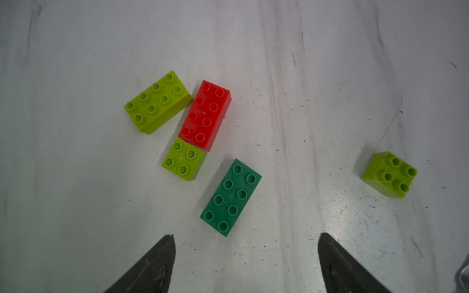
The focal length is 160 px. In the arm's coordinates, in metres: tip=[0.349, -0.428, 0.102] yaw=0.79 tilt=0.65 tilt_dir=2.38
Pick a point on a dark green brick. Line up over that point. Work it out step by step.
Dark green brick: pixel (231, 198)
Going straight down, the gripper lands at: (244, 213)
Gap right in the image ≈ -0.011 m
Gap up in the image ≈ 0.017 m
Image right, in the arm's axes = (cos(yaw), sin(yaw)) = (cos(0.79), sin(0.79)) = (0.704, 0.710)
Image up, in the arm's axes = (-sin(yaw), cos(yaw)) = (-0.710, 0.704)
Move = gap right · image right + gap up · image up = -0.011 · (0.704, 0.710) + 0.017 · (-0.710, 0.704) = (-0.020, 0.004) m
New position = tip + move = (0.349, -0.428) + (-0.020, 0.004) = (0.329, -0.424) m
Length of the move = √((-0.020)² + 0.004²) = 0.02040 m
Lined up already (within 0.02 m)? 0.02040 ≥ 0.02, so no
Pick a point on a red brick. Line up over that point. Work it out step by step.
Red brick: pixel (205, 115)
Going straight down, the gripper lands at: (244, 213)
Gap right in the image ≈ -0.038 m
Gap up in the image ≈ 0.093 m
Image right, in the arm's axes = (cos(yaw), sin(yaw)) = (cos(0.79), sin(0.79)) = (0.704, 0.710)
Image up, in the arm's axes = (-sin(yaw), cos(yaw)) = (-0.710, 0.704)
Move = gap right · image right + gap up · image up = -0.038 · (0.704, 0.710) + 0.093 · (-0.710, 0.704) = (-0.093, 0.038) m
New position = tip + move = (0.349, -0.428) + (-0.093, 0.038) = (0.256, -0.390) m
Length of the move = √((-0.093)² + 0.038²) = 0.100 m
Lined up already (within 0.02 m)? 0.100 ≥ 0.02, so no
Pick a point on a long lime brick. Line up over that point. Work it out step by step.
Long lime brick: pixel (157, 101)
Going straight down, the gripper lands at: (244, 213)
Gap right in the image ≈ -0.088 m
Gap up in the image ≈ 0.107 m
Image right, in the arm's axes = (cos(yaw), sin(yaw)) = (cos(0.79), sin(0.79)) = (0.704, 0.710)
Image up, in the arm's axes = (-sin(yaw), cos(yaw)) = (-0.710, 0.704)
Move = gap right · image right + gap up · image up = -0.088 · (0.704, 0.710) + 0.107 · (-0.710, 0.704) = (-0.138, 0.013) m
New position = tip + move = (0.349, -0.428) + (-0.138, 0.013) = (0.211, -0.415) m
Length of the move = √((-0.138)² + 0.013²) = 0.139 m
Lined up already (within 0.02 m)? 0.139 ≥ 0.02, so no
